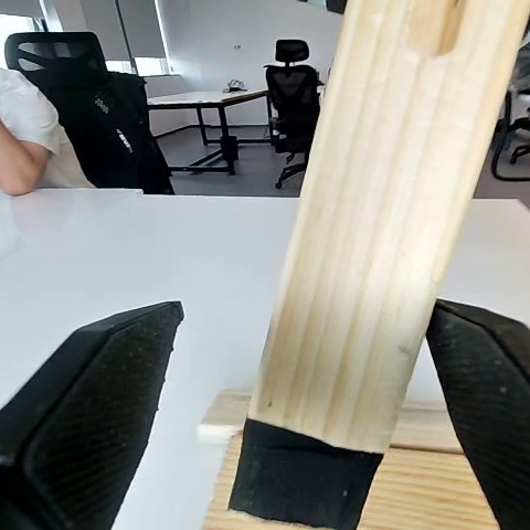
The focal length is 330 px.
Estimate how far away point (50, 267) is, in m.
0.47
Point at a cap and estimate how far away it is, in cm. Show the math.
Pixel: (296, 474)
Edge pixels: (237, 463), (365, 498)
Apparent size = sqrt((365 - 237)**2 + (498 - 463)**2) = 133 px
Physical size ~ 3.8 cm
Distance from the camera = focal length * physical size / apparent size = 330 * 3.8 / 133 = 9.4 cm
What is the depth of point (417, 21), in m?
0.08
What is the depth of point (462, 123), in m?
0.09
